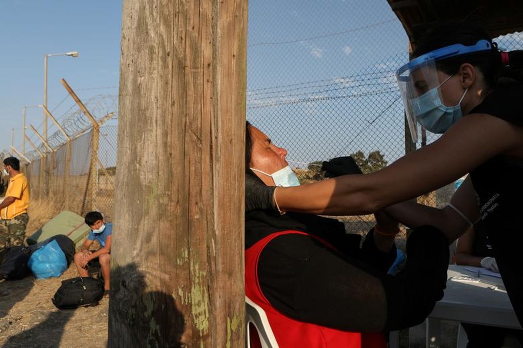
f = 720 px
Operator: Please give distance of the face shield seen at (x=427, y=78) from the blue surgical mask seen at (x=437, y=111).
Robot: 0.3 feet
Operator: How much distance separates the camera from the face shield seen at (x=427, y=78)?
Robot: 6.2 feet
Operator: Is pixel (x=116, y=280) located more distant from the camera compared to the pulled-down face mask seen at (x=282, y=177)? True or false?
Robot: false
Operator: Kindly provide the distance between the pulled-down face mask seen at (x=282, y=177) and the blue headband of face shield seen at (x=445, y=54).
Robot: 2.0 feet
